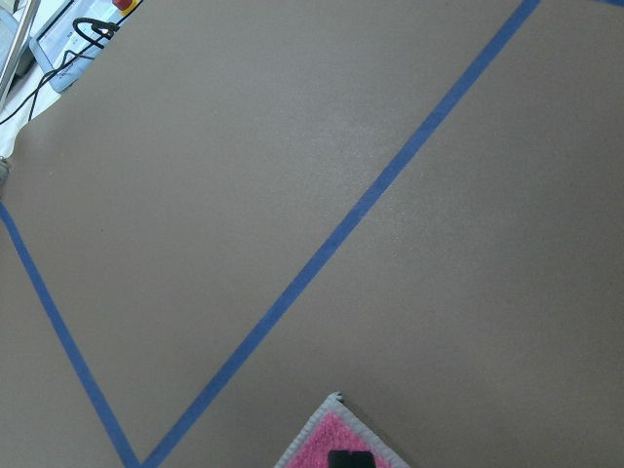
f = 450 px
Query: distance camera pixel (x=55, y=274)
(a) 28.9 inches
(b) 15.2 inches
Result: (b) 15.2 inches
Query: In this image, which is closer: pixel (x=229, y=244) or pixel (x=534, y=419)?
(a) pixel (x=534, y=419)
(b) pixel (x=229, y=244)
Result: (a) pixel (x=534, y=419)
Query: Depth estimate for pixel (x=127, y=113), please.
(a) 3.5 inches
(b) 17.0 inches
(c) 7.7 inches
Result: (b) 17.0 inches
Query: How far is pixel (x=521, y=198) from pixel (x=229, y=244)?
(a) 7.3 inches
(b) 0.9 inches
(c) 3.6 inches
(d) 1.8 inches
Result: (a) 7.3 inches
